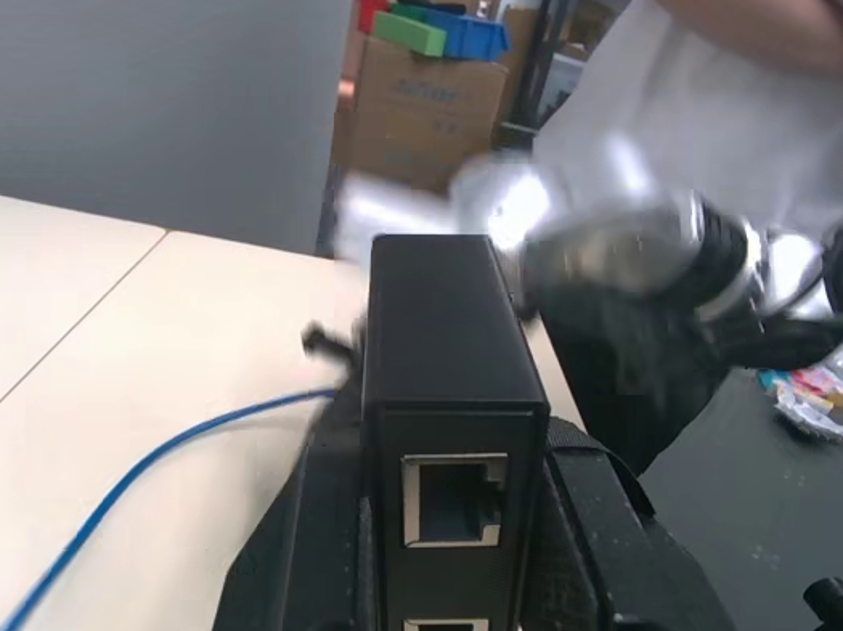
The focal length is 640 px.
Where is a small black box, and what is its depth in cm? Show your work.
Location: (455, 397)
Edges: (368, 470), (541, 470)
Apparent size = 541 − 368 = 173 px
Real size ≈ 1.9 cm
Distance from the camera = focal length × real size / apparent size = 640 × 1.9 / 173 = 7.0 cm
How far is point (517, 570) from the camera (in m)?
0.08
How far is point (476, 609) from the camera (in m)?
0.08
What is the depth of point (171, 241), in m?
0.62
